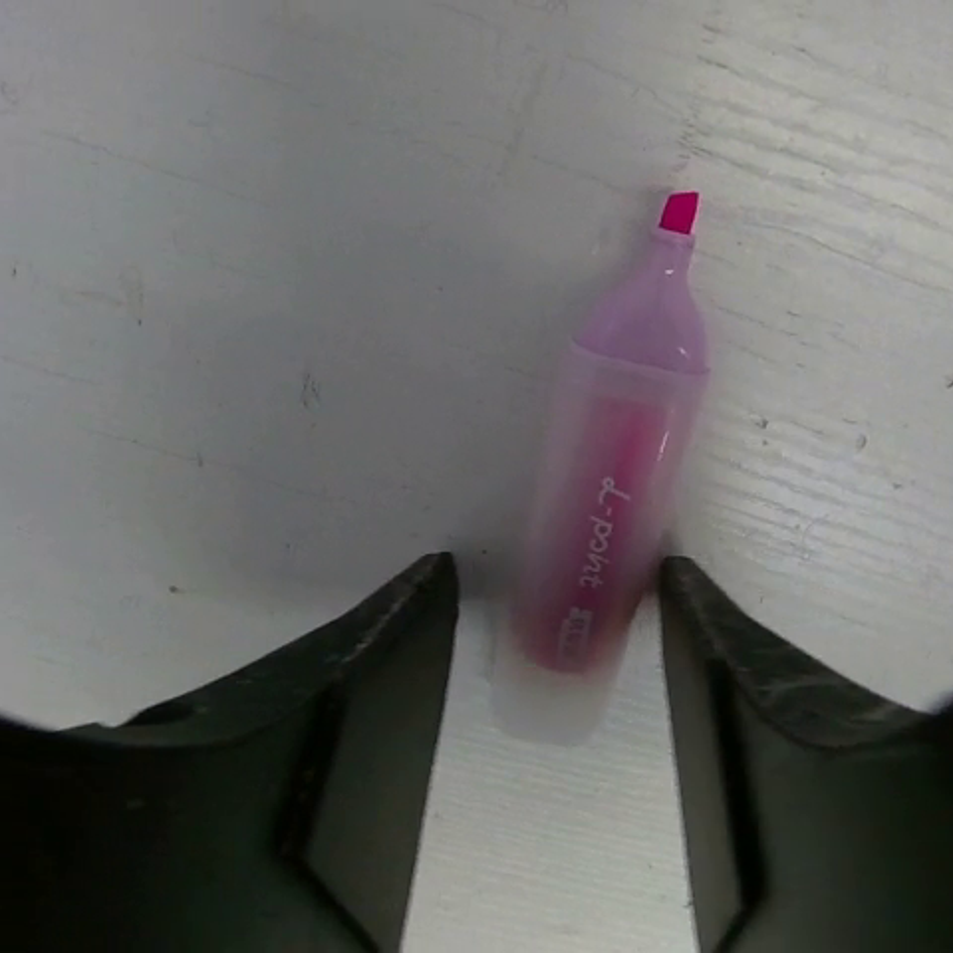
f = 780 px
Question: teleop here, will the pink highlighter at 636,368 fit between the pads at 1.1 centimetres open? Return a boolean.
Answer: false

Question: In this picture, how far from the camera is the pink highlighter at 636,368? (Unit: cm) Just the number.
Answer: 12.8

